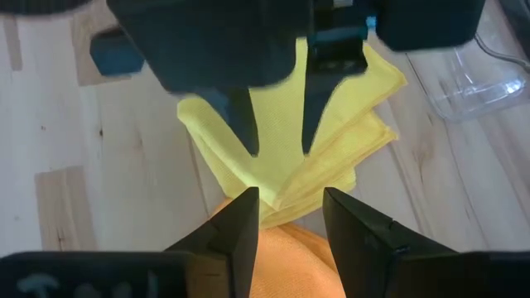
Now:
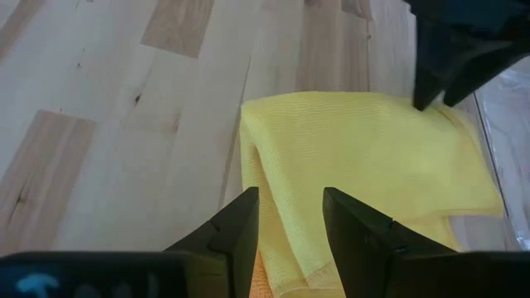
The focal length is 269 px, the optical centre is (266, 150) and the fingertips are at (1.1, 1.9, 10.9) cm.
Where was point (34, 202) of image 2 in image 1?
[70, 237]
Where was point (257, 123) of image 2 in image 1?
[193, 119]
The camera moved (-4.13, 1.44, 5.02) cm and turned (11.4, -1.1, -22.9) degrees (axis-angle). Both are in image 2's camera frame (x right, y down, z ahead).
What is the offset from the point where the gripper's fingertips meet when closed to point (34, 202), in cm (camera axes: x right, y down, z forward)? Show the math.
Match in image 1: (70, 237)
Lens distortion: small
Without the rotation = (70, 237) rotated by (-11.4, 1.1, 22.9) degrees = (37, 208)
Disparity in y = 208 - 202 = 6 px, too small to triangulate
Depth by eye ≈ 16.1 cm
Right of the camera ≈ -14.1 cm
Down from the camera ≈ 3.1 cm
From the fingertips = (right, down, depth) - fingertips = (-14.1, 3.1, 16.1) - (1.1, 1.9, 10.9) = (-15.2, 1.2, 5.2) cm
If I closed now, would that point be between the fingertips? no
